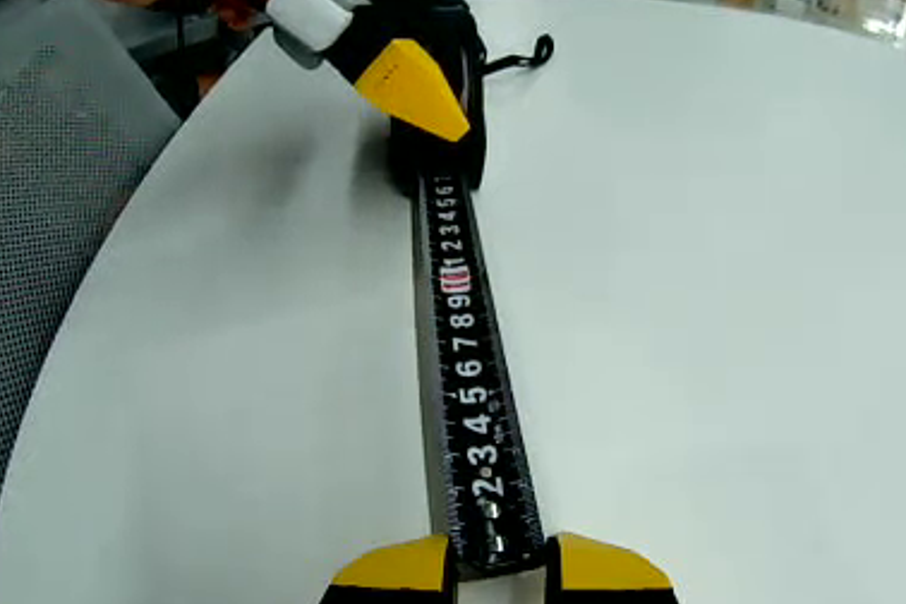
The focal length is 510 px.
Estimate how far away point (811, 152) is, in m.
0.283
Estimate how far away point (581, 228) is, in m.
0.221
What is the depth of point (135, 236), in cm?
22.6
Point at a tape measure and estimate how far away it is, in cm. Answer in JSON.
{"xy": [478, 461], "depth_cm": 12.6}
